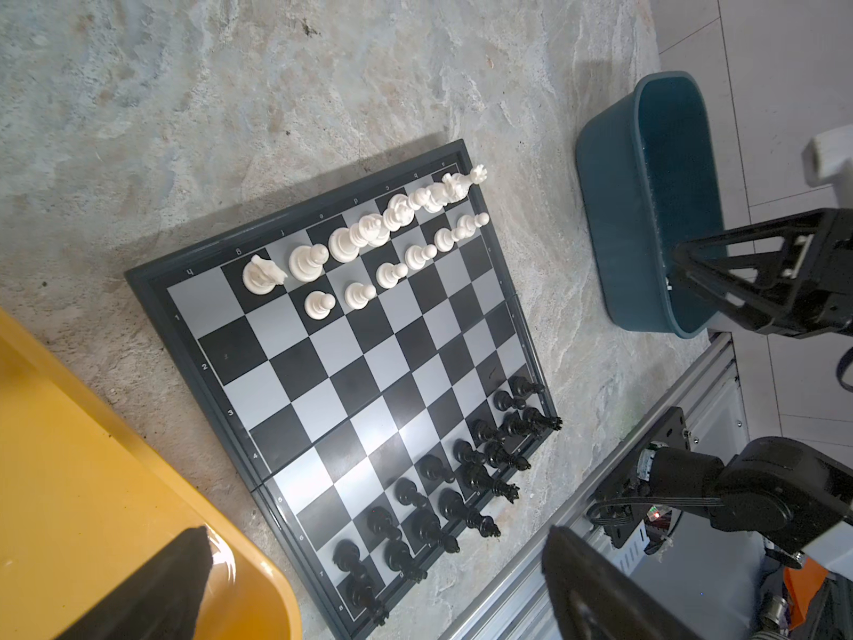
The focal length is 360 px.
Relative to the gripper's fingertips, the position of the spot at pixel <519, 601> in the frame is lower.
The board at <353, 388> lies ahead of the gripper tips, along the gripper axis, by 13.4 centimeters.
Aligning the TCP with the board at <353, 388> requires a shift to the left.
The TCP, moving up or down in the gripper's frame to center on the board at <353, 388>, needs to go 4.3 centimeters down.
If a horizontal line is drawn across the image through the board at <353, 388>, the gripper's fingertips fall below it.
